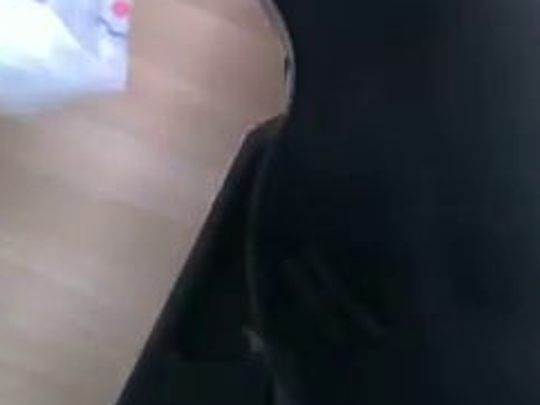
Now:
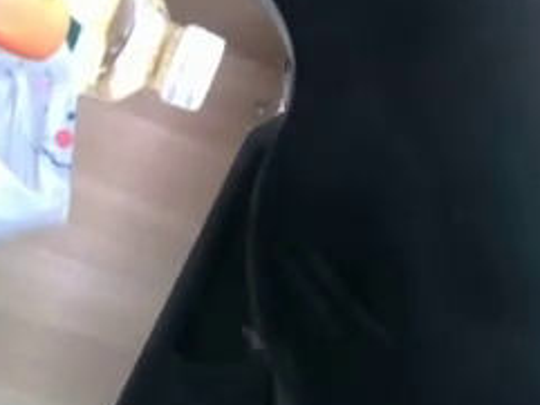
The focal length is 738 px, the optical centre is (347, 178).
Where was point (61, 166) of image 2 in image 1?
[118, 36]
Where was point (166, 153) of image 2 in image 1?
[214, 39]
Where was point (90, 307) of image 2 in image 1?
[143, 182]
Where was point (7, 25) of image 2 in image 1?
out of view
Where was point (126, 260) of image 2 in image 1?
[178, 141]
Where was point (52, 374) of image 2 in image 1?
[107, 240]
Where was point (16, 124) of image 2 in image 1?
out of view
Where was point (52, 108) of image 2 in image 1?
out of view
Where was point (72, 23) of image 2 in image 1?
out of view
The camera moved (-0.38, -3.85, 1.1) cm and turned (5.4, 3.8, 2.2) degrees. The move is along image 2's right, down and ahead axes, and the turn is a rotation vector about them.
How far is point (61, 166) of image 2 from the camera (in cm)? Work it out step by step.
Match in image 1: (118, 36)
Lens distortion: small
Without the rotation = (118, 36) rotated by (-5.4, -3.8, -2.2) degrees = (62, 114)
Parallax in y = 114 - 166 = -52 px
Pixels from centre = 114 - 178 = -64 px
Depth = (focal length × move down - pixels from centre × move ahead) / parallax = (738 × (-3.85) - (-64) × 1.1) / (-52) = (-2841.3 - (-70.4)) / (-52) = -2770.9 / (-52) = 53.3 cm
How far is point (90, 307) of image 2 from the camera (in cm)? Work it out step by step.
Match in image 1: (143, 182)
Lens distortion: small
Without the rotation = (143, 182) rotated by (-5.4, -3.8, -2.2) degrees = (90, 262)
Parallax in y = 262 - 307 = -45 px
Pixels from centre = 262 - 178 = 84 px
Depth = (focal length × move down - pixels from centre × move ahead) / parallax = (738 × (-3.85) - 84 × 1.1) / (-45) = (-2841.3 - 92.4) / (-45) = -2933.7 / (-45) = 65.2 cm
